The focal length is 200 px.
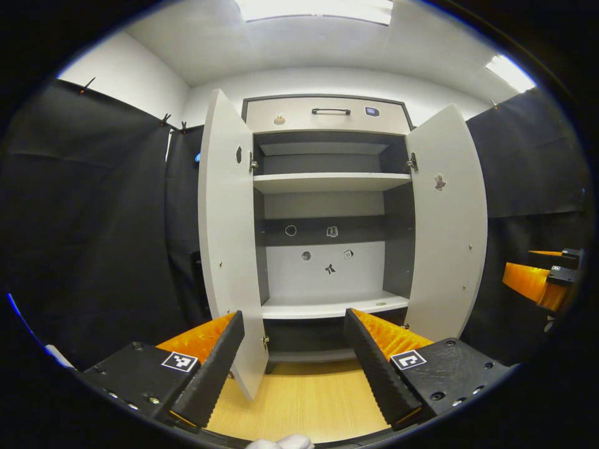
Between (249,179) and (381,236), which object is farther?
(381,236)

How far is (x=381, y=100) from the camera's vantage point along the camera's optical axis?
493 millimetres

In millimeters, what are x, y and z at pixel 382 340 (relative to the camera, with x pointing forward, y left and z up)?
(93, -50, -78)

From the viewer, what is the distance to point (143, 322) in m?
0.621

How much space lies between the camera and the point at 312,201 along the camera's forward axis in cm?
74.9

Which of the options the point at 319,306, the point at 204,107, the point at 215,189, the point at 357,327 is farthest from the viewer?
the point at 204,107

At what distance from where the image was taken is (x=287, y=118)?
0.481 meters

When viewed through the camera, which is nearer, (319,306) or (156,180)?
(319,306)

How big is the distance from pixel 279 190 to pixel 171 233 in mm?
665

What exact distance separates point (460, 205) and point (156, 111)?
183.6cm

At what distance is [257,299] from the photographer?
0.485m

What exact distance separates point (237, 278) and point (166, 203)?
817 mm

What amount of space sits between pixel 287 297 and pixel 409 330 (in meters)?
0.471

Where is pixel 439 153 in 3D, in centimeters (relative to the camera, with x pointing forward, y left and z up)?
(34.8, -32.1, 18.7)

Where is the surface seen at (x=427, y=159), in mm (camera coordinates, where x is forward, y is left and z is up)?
(403, -320, 185)

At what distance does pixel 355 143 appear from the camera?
59.2 cm

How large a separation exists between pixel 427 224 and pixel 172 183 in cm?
113.5

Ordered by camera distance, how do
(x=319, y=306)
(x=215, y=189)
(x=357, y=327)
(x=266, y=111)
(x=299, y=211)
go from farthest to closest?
(x=299, y=211) → (x=319, y=306) → (x=266, y=111) → (x=215, y=189) → (x=357, y=327)

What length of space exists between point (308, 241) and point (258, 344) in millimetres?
450

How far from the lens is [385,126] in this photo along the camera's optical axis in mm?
490

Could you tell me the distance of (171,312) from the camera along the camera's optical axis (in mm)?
819

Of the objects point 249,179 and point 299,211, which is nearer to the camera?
point 249,179

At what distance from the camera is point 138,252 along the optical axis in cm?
70.2
